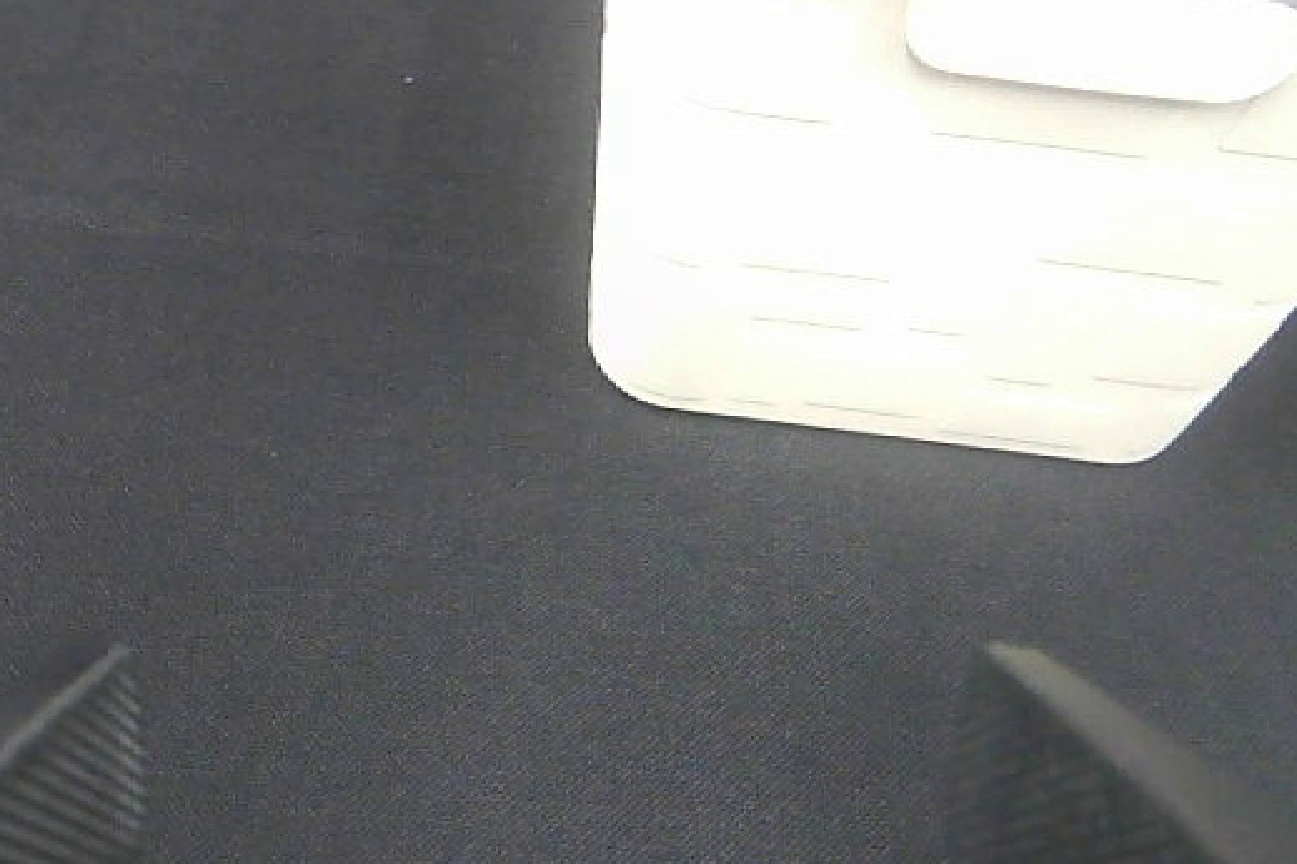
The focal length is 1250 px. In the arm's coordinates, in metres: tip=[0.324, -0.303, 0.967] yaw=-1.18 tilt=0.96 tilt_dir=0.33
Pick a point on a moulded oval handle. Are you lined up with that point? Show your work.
Moulded oval handle: pixel (1107, 36)
Spot straight below the gripper: below the picture
Gap right in the picture ≈ 0.138 m
Gap up in the picture ≈ 0.193 m
Picture right, in the arm's axes = (cos(yaw), sin(yaw)) = (cos(-1.18), sin(-1.18)) = (0.381, -0.925)
Picture up, in the arm's axes = (-sin(yaw), cos(yaw)) = (0.925, 0.381)
Move = gap right × picture right + gap up × picture up = 0.138 × (0.381, -0.925) + 0.193 × (0.925, 0.381) = (0.231, -0.054) m
Goal = tip + move = (0.324, -0.303) + (0.231, -0.054) = (0.555, -0.357) m
Length of the move = √(0.231² + (-0.054)²) = 0.237 m
Lined up (within 0.02 m)? 0.237 ≥ 0.02, so no
